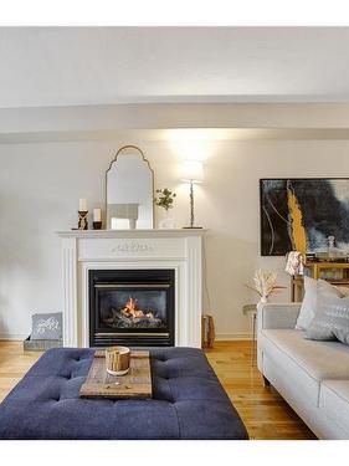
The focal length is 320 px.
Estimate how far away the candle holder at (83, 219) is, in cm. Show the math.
Edge pixels: (83, 210), (83, 230)
Physical span ≈ 20.2 cm
Span in pixels = 230 - 210 = 20 px
Distance from the camera = focal length × physical span / span in pixels = 320 × 20.2 / 20 = 323.2 cm
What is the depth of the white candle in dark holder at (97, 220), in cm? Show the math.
Edge pixels: (97, 208), (97, 230)
Physical span ≈ 22.6 cm
Span in pixels = 230 - 208 = 22 px
Distance from the camera = focal length × physical span / span in pixels = 320 × 22.6 / 22 = 328.7 cm
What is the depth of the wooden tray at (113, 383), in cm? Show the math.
Edge pixels: (80, 387), (152, 387)
Physical span ≈ 33.7 cm
Span in pixels = 152 - 80 = 72 px
Distance from the camera = focal length × physical span / span in pixels = 320 × 33.7 / 72 = 149.8 cm
